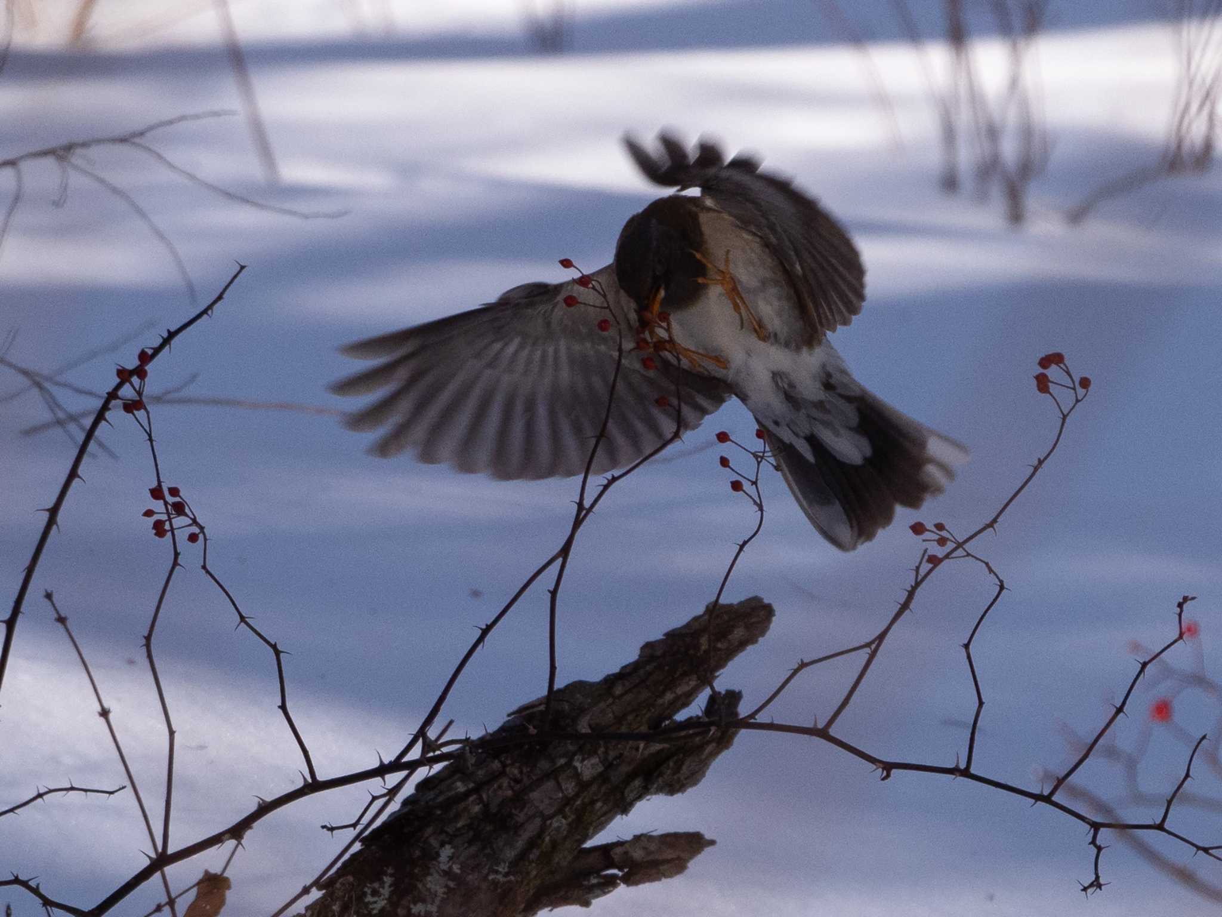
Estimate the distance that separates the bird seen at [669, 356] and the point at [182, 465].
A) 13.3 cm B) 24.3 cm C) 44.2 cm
B) 24.3 cm
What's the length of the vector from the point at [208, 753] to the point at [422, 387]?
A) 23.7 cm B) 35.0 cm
A) 23.7 cm
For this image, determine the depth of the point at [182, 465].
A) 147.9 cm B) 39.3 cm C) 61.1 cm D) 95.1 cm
D) 95.1 cm
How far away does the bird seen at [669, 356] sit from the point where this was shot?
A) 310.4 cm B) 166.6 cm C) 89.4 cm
C) 89.4 cm
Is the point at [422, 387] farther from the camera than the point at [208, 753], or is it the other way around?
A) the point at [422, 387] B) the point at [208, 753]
A) the point at [422, 387]
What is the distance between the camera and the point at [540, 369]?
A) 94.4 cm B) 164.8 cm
A) 94.4 cm
